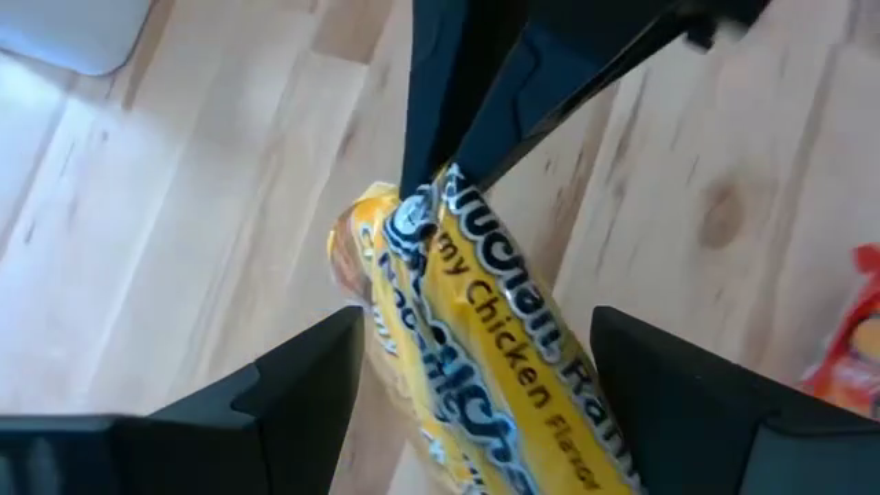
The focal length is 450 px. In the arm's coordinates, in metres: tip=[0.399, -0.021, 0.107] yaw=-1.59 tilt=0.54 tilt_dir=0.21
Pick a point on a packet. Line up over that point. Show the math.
Packet: at (480, 323)
Where the gripper would land: (484, 328)
Gap right in the image ≈ 0.000 m
Gap up in the image ≈ 0.001 m
Image right, in the arm's axes = (cos(yaw), sin(yaw)) = (cos(-1.59), sin(-1.59)) = (-0.019, -1.000)
Image up, in the arm's axes = (-sin(yaw), cos(yaw)) = (1.000, -0.019)
Move = gap right × image right + gap up × image up = 0.000 × (-0.019, -1.000) + 0.001 × (1.000, -0.019) = (0.001, 0.000) m
Goal = tip + move = (0.399, -0.021) + (0.001, 0.000) = (0.400, -0.021) m
Distance to move = √(0.001² + 0.000²) = 0.001 m
Lined up to begin with (within 0.02 m)? 0.001 < 0.02, so yes
